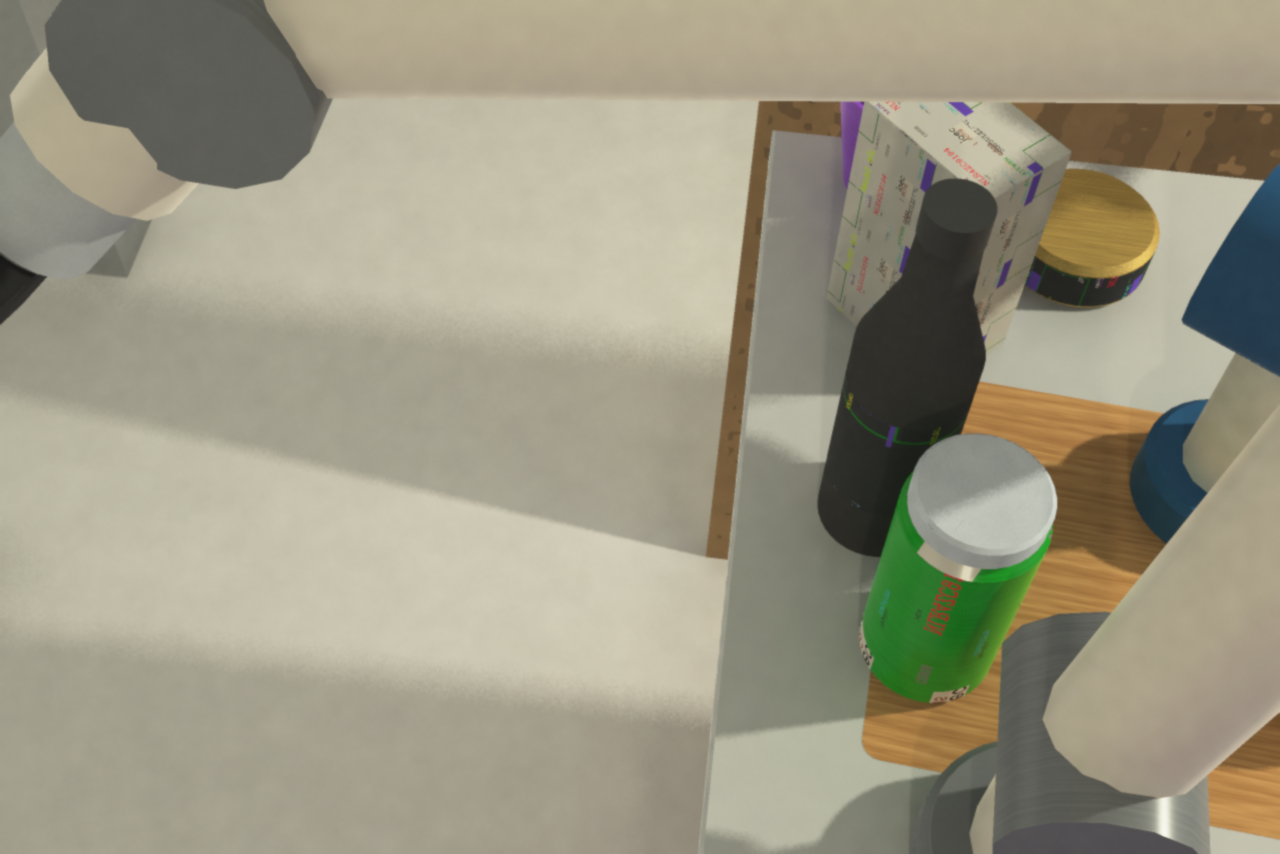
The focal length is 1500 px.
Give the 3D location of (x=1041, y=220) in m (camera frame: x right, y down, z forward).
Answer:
(0.205, -0.105, 0.768)

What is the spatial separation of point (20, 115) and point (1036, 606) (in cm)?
53.0

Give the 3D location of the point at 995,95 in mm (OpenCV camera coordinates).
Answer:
(79, -74, 335)

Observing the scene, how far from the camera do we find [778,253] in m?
0.90

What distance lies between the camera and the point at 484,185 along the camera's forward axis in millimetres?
2134

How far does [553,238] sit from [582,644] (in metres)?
0.62

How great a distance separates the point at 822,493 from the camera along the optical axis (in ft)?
2.55

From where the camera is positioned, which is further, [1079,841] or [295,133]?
[1079,841]

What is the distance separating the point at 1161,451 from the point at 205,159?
0.53 metres

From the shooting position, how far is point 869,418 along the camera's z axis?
69.0cm

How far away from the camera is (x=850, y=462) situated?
0.73 m

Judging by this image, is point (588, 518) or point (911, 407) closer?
point (911, 407)

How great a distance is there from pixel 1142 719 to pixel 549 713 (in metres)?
1.23

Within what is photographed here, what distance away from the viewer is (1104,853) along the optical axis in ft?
1.78

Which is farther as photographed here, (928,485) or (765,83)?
(928,485)

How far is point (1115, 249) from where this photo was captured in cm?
85.7

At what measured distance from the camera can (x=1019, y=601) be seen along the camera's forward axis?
662 mm

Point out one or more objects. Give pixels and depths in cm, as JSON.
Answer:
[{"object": "jar", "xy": [956, 565], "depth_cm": 62.8}]
